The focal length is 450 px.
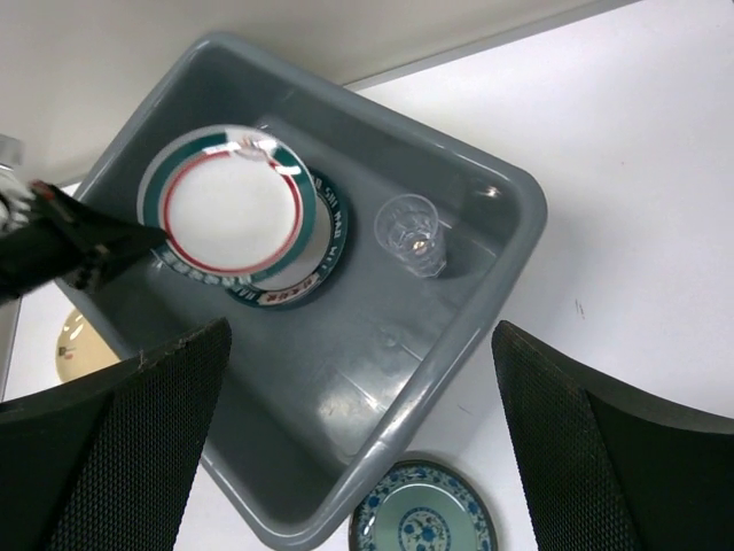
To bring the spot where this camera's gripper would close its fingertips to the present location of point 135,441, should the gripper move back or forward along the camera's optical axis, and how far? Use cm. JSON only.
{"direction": "back", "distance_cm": 5.7}

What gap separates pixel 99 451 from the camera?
81 mm

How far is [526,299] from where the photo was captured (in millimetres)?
486

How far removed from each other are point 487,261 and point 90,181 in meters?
0.515

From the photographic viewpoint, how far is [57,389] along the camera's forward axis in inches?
3.47

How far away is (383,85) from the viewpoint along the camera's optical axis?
64.1cm

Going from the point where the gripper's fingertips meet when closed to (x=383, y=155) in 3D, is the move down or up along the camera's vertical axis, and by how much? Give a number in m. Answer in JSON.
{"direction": "up", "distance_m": 0.150}

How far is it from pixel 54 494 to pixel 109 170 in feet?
2.037

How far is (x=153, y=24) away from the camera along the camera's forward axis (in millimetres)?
569

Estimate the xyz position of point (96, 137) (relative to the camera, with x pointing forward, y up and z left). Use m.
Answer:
(0.760, 0.230, 0.478)

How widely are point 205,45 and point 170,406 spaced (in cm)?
59.8

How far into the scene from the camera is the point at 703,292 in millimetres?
430

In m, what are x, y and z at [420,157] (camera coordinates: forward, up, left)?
(0.449, 0.114, -0.043)

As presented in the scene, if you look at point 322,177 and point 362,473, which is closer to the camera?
point 362,473

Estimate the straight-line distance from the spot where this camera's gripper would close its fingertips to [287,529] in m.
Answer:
0.285

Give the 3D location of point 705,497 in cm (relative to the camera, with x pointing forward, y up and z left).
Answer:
(5.6, -2.8, -4.1)

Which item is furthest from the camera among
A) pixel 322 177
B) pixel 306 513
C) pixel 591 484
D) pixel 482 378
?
pixel 322 177

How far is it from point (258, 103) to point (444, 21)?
284 mm

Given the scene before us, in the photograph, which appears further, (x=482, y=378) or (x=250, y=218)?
(x=250, y=218)

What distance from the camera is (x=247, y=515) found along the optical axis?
37.4 cm

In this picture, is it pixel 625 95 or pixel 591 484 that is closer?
pixel 591 484

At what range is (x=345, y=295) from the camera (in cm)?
55.6

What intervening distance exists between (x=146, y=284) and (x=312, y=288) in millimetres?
273

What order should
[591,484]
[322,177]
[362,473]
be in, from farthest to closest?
[322,177]
[362,473]
[591,484]

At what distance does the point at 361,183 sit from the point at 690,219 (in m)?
0.373

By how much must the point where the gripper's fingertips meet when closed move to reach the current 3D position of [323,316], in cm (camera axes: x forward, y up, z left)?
(40.9, -3.5, 6.0)

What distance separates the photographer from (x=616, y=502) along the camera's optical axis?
72mm
